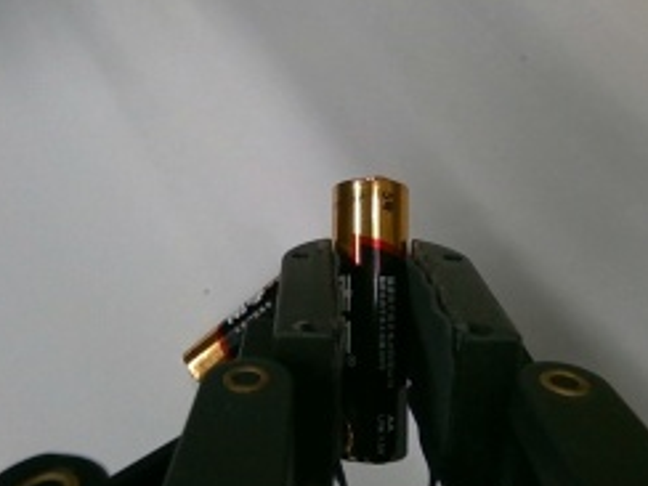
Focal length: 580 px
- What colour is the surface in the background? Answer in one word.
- Grey
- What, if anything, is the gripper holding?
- The gripper is holding a battery between its jaws.
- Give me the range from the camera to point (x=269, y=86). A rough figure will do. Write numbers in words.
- Twenty centimetres.
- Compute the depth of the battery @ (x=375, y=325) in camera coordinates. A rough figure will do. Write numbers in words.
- Nine centimetres.
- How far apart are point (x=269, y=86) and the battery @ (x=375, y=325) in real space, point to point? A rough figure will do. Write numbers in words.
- Thirteen centimetres.
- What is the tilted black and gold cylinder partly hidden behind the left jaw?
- It is a battery.
